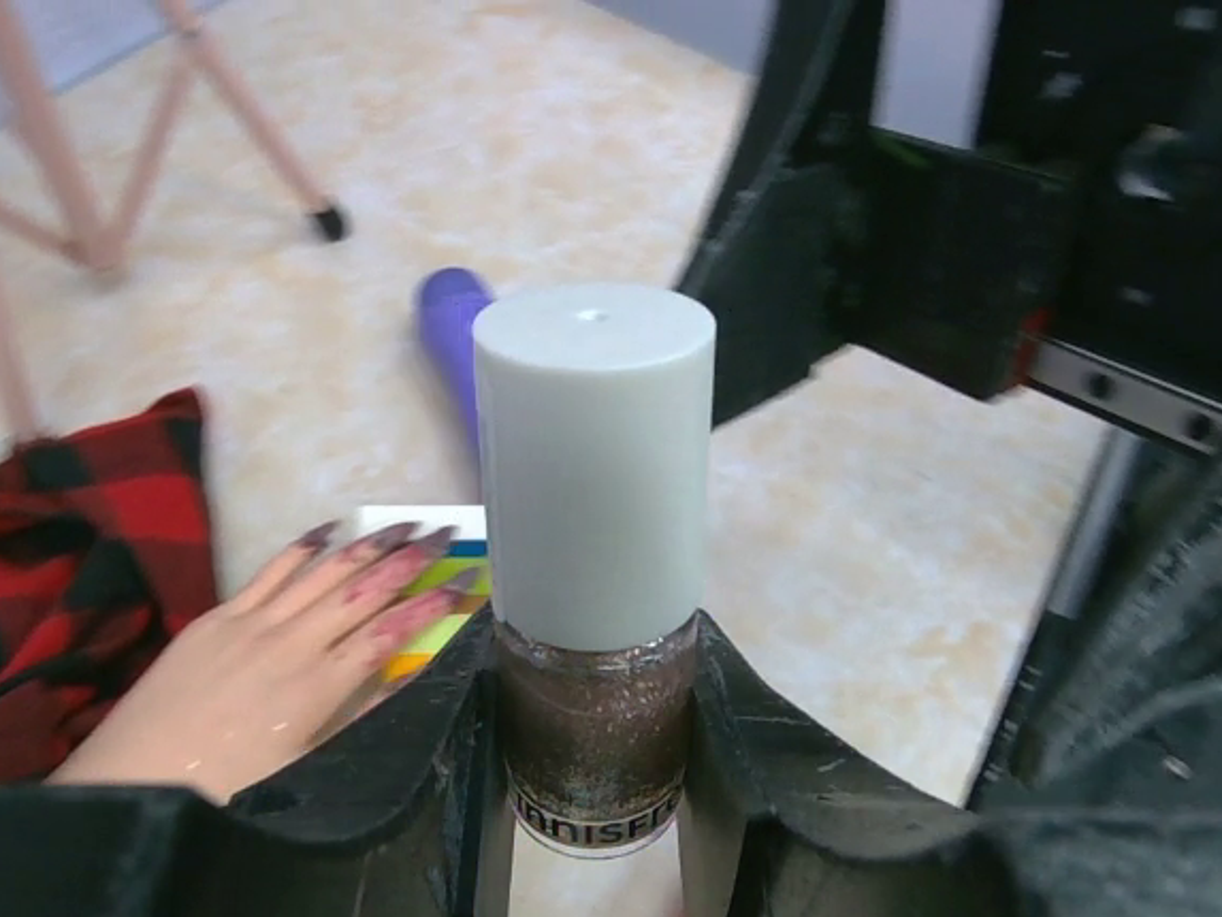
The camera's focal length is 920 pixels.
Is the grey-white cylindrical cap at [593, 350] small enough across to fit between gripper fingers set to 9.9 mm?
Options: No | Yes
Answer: No
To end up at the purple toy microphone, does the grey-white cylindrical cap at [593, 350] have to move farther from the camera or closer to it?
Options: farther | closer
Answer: farther
